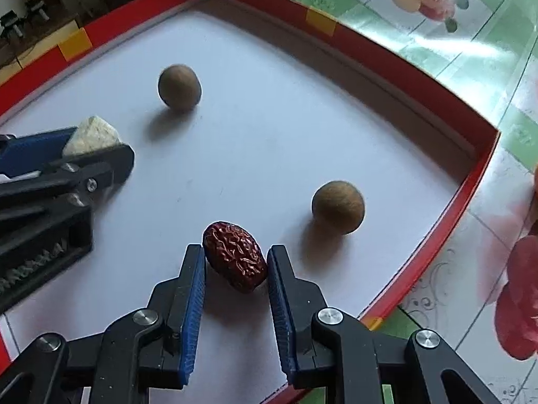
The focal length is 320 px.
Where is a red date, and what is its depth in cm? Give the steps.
Position in the image: (234, 254)
Edges: (207, 227), (262, 282)
Span in the image = √((262 - 207)² + (282 - 227)²) = 78 px
Real span ≈ 3.0 cm
Distance from the camera = focal length · real span / span in the image = 320 · 3.0 / 78 = 12.3 cm
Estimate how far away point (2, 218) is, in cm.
7.0
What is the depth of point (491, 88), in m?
0.186
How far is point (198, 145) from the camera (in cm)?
17.0
